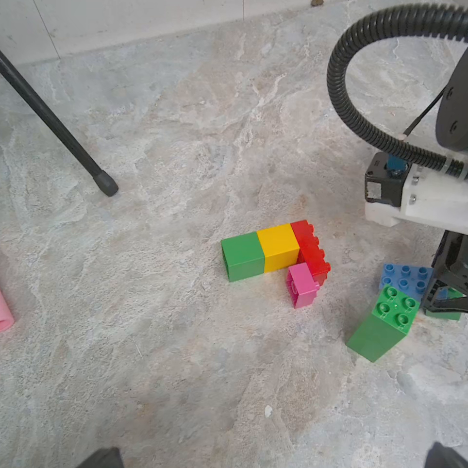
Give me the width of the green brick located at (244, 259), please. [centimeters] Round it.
4 centimeters.
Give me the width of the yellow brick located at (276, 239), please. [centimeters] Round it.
4 centimeters.
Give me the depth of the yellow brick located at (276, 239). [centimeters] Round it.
33 centimeters.
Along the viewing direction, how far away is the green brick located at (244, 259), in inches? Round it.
13 inches.
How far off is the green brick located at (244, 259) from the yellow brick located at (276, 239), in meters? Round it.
0.04 meters.
